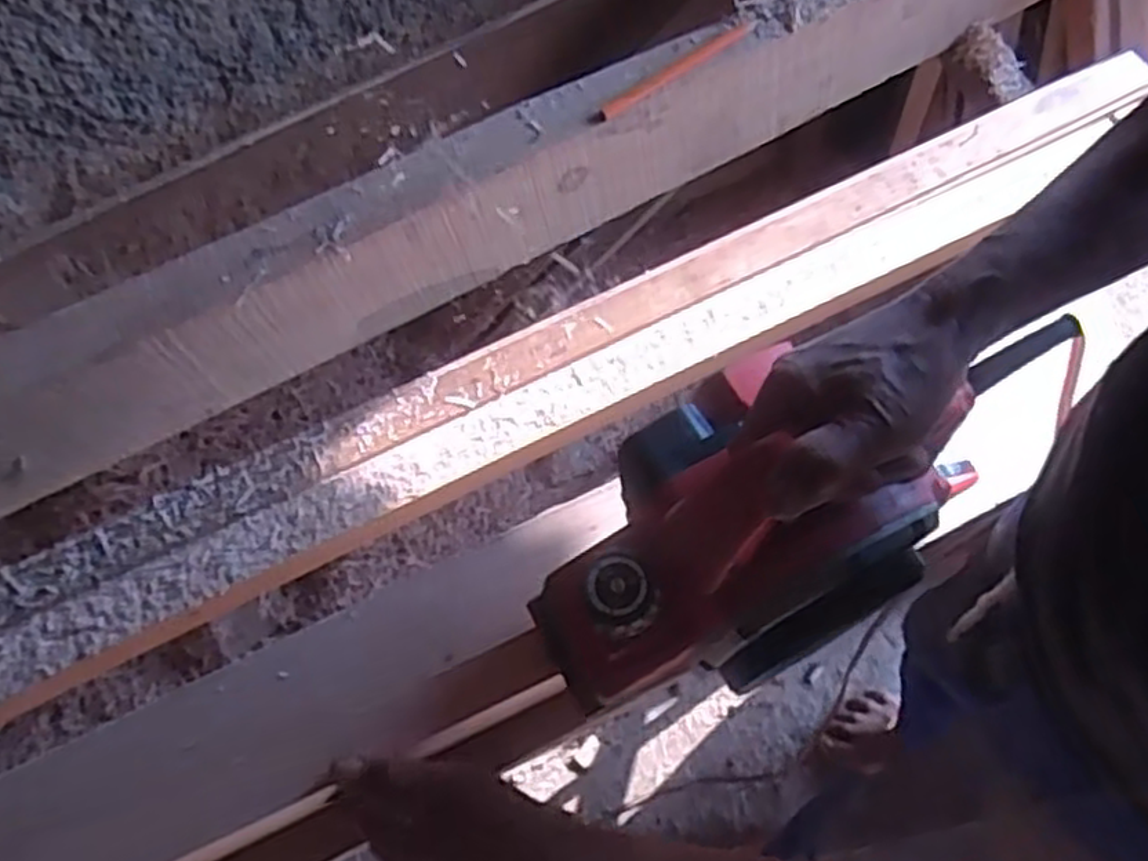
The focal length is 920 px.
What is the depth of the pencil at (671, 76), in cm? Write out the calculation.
Edge pixels: (591, 122), (749, 25)
Physical size across the line of sight: about 15.9 cm
Size in pixels = sqrt((749 - 591)^2 + (122 - 25)^2) = 185 px
Distance from the camera = focal length * physical size / size in pixels = 920 * 15.9 / 185 = 79.1 cm
